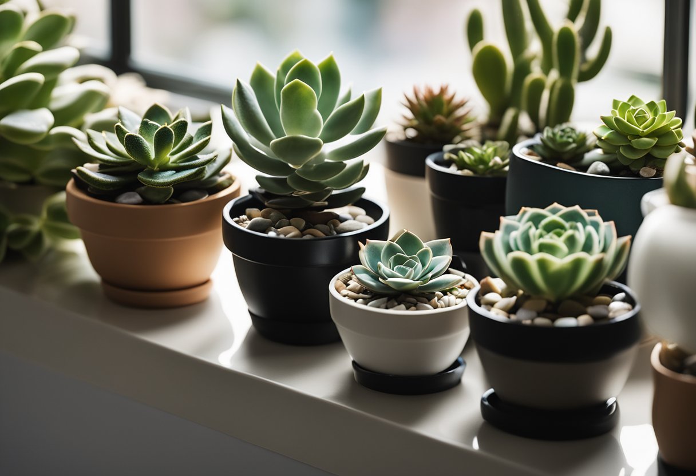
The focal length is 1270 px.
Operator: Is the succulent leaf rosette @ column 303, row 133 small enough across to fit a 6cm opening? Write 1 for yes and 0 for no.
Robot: 0
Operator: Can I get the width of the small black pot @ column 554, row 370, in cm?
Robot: 8.3cm.
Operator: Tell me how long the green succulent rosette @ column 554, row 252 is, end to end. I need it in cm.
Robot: 8.3cm.
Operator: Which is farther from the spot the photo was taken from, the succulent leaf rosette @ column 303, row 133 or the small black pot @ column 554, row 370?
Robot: The succulent leaf rosette.
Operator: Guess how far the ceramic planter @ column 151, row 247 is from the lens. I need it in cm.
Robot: 90.0cm.
